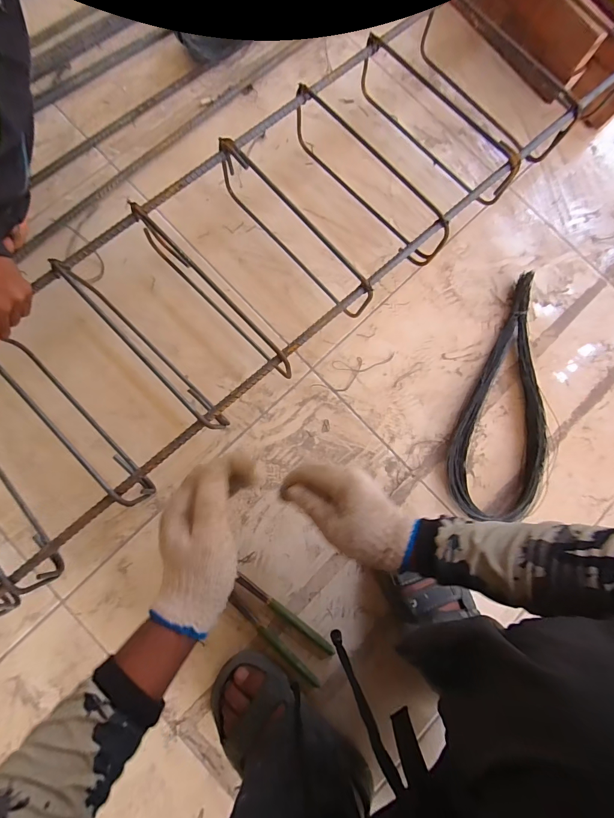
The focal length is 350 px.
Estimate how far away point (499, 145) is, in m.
0.544
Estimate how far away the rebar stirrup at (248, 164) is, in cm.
52.1
